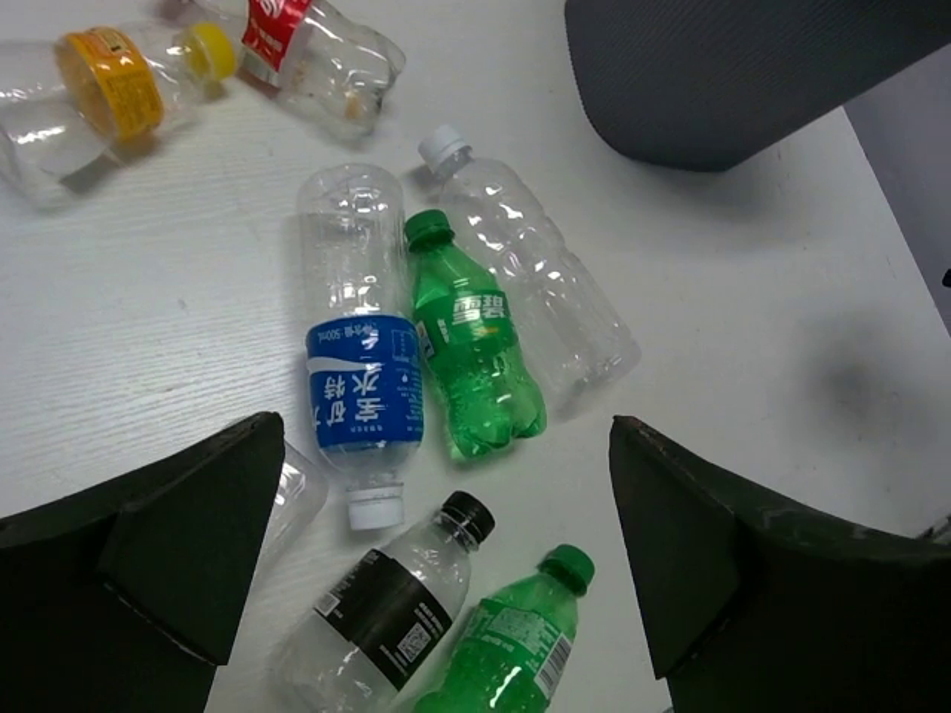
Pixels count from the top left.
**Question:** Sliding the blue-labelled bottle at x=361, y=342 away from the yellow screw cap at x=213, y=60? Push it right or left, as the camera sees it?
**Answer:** Right

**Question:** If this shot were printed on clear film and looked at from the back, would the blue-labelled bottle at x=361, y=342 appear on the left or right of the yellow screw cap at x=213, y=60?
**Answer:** Left

